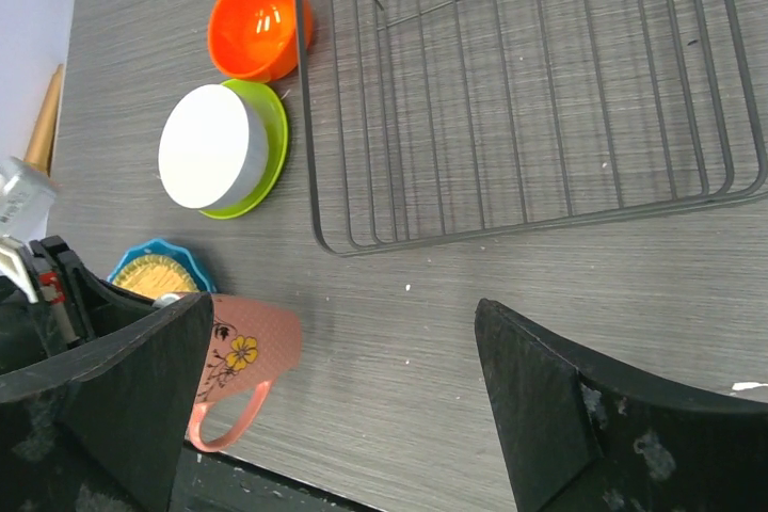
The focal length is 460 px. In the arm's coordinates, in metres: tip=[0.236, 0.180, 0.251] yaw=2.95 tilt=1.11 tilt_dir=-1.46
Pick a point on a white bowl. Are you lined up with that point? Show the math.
White bowl: at (211, 145)
Spot straight below the gripper: (505, 318)
Offset right in the image ≈ -0.240 m
Offset up in the image ≈ 0.158 m
Image right, in the arm's axes = (cos(yaw), sin(yaw)) = (cos(2.95), sin(2.95)) = (-0.982, 0.190)
Image up, in the arm's axes = (-sin(yaw), cos(yaw)) = (-0.190, -0.982)
Move = offset right × image right + offset up × image up = -0.240 × (-0.982, 0.190) + 0.158 × (-0.190, -0.982) = (0.206, -0.201) m
Goal = tip + move = (0.236, 0.180) + (0.206, -0.201) = (0.442, -0.021) m
Length of the move = √(0.206² + (-0.201)²) = 0.288 m
Lined up (within 0.02 m)? 0.288 ≥ 0.02, so no
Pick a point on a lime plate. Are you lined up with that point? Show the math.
Lime plate: at (276, 128)
Spot straight below the gripper: (505, 318)
Offset right in the image ≈ -0.205 m
Offset up in the image ≈ 0.186 m
Image right, in the arm's axes = (cos(yaw), sin(yaw)) = (cos(2.95), sin(2.95)) = (-0.982, 0.190)
Image up, in the arm's axes = (-sin(yaw), cos(yaw)) = (-0.190, -0.982)
Move = offset right × image right + offset up × image up = -0.205 × (-0.982, 0.190) + 0.186 × (-0.190, -0.982) = (0.166, -0.222) m
Goal = tip + move = (0.236, 0.180) + (0.166, -0.222) = (0.402, -0.042) m
Length of the move = √(0.166² + (-0.222)²) = 0.277 m
Lined up (within 0.02 m)? 0.277 ≥ 0.02, so no
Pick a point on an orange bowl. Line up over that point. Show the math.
Orange bowl: at (258, 36)
Spot straight below the gripper: (505, 318)
Offset right in the image ≈ -0.220 m
Offset up in the image ≈ 0.281 m
Image right, in the arm's axes = (cos(yaw), sin(yaw)) = (cos(2.95), sin(2.95)) = (-0.982, 0.190)
Image up, in the arm's axes = (-sin(yaw), cos(yaw)) = (-0.190, -0.982)
Move = offset right × image right + offset up × image up = -0.220 × (-0.982, 0.190) + 0.281 × (-0.190, -0.982) = (0.163, -0.318) m
Goal = tip + move = (0.236, 0.180) + (0.163, -0.318) = (0.399, -0.138) m
Length of the move = √(0.163² + (-0.318)²) = 0.357 m
Lined up already (within 0.02 m)? 0.357 ≥ 0.02, so no
